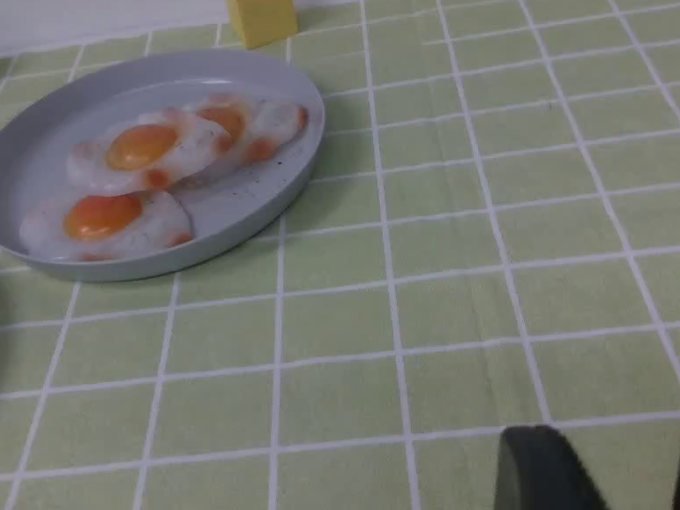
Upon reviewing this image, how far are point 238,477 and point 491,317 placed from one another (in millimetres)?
115

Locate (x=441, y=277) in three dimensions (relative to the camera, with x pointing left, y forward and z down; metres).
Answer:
(-0.042, 0.333, 0.009)

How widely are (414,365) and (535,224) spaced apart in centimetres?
9.2

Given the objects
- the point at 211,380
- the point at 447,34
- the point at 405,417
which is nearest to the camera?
the point at 405,417

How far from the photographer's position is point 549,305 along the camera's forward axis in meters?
0.313

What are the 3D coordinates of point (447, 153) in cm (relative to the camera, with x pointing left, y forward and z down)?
(-5.2, 39.6, -4.9)

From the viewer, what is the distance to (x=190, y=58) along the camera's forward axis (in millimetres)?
476

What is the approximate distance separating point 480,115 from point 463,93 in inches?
0.90

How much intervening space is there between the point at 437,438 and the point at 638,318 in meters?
0.091

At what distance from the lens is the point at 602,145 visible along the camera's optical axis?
383mm

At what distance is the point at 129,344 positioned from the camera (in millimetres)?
328

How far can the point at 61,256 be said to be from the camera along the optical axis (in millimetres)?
363

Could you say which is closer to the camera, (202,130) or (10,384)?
(10,384)

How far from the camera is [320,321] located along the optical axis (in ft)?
1.059

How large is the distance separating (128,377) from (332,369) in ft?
0.273

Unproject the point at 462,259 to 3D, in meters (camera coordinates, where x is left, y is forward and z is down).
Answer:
(-0.051, 0.338, 0.002)

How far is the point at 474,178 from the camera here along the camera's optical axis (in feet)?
1.244

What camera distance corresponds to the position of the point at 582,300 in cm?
31.3

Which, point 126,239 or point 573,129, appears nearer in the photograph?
point 126,239

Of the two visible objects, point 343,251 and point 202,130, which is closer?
point 343,251

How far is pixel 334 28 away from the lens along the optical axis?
0.514 m

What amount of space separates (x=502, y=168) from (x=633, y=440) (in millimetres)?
155

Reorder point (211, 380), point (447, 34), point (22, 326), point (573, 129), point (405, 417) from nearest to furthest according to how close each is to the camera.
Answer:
point (405, 417) → point (211, 380) → point (22, 326) → point (573, 129) → point (447, 34)
